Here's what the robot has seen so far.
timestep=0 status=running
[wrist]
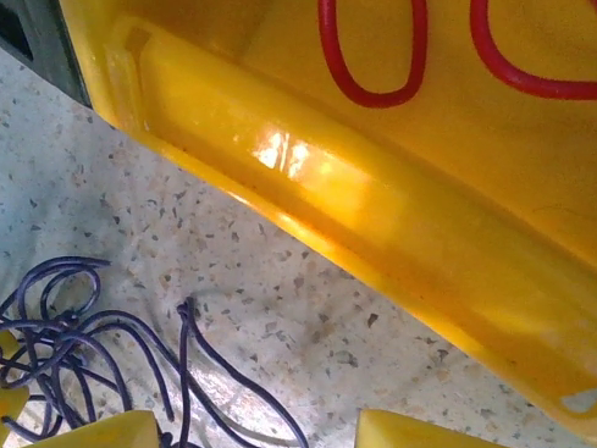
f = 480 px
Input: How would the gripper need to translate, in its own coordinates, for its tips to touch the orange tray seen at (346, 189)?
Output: 1.4 cm to the right, 4.8 cm up, 0.4 cm forward
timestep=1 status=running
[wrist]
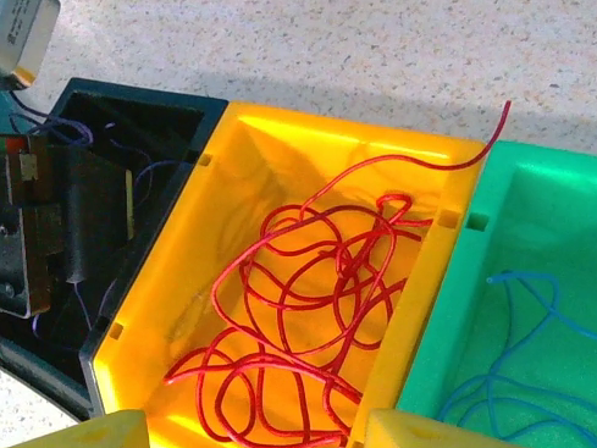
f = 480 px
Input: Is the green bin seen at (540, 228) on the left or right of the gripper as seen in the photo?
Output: right
